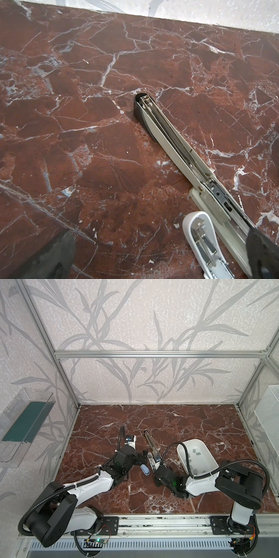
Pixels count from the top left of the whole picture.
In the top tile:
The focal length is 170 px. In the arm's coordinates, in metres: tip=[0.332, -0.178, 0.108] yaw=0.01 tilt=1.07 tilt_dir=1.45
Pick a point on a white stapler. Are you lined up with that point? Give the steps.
White stapler: at (202, 235)
Spot straight below the gripper: (135, 252)
Gap right in the image ≈ 0.061 m
Gap up in the image ≈ 0.012 m
Image right, in the arm's axes = (cos(yaw), sin(yaw)) = (cos(0.01), sin(0.01)) = (1.000, 0.010)
Image up, in the arm's axes = (-sin(yaw), cos(yaw)) = (-0.010, 1.000)
Move = gap right × image right + gap up × image up = 0.061 × (1.000, 0.010) + 0.012 × (-0.010, 1.000) = (0.061, 0.013) m
Target = tip + move = (0.332, -0.178) + (0.061, 0.013) = (0.393, -0.165) m
Distance to move = √(0.061² + 0.013²) = 0.062 m
Lined up (within 0.02 m)? 0.062 ≥ 0.02, so no
